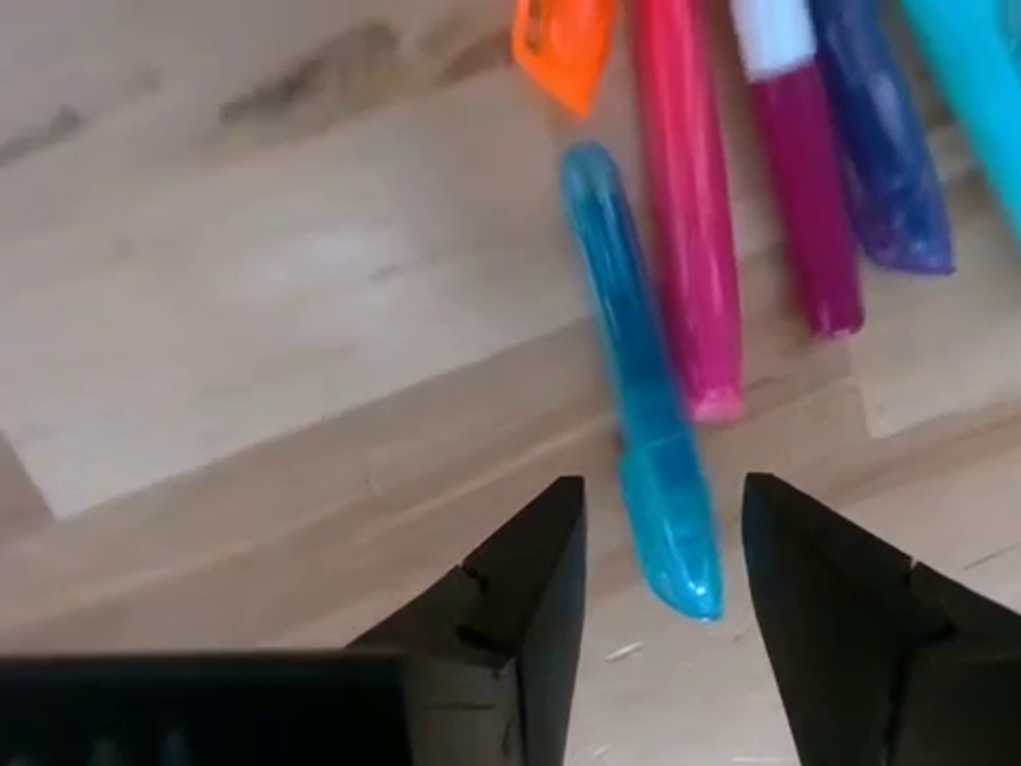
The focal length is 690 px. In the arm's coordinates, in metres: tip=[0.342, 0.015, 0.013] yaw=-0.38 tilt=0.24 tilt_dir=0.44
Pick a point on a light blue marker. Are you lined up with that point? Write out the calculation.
Light blue marker: pixel (641, 377)
Spot straight below the gripper: (649, 471)
Offset right in the picture ~ -0.002 m
Offset up in the picture ~ 0.018 m
Picture right, in the arm's axes = (cos(yaw), sin(yaw)) = (cos(-0.38), sin(-0.38)) = (0.929, -0.371)
Picture up, in the arm's axes = (-sin(yaw), cos(yaw)) = (0.371, 0.929)
Move = offset right * picture right + offset up * picture up = -0.002 * (0.929, -0.371) + 0.018 * (0.371, 0.929) = (0.005, 0.017) m
New position = tip + move = (0.342, 0.015) + (0.005, 0.017) = (0.347, 0.032) m
Distance to move = sqrt(0.005**2 + 0.017**2) = 0.018 m
Lined up (within 0.02 m)? 0.018 < 0.02, so yes
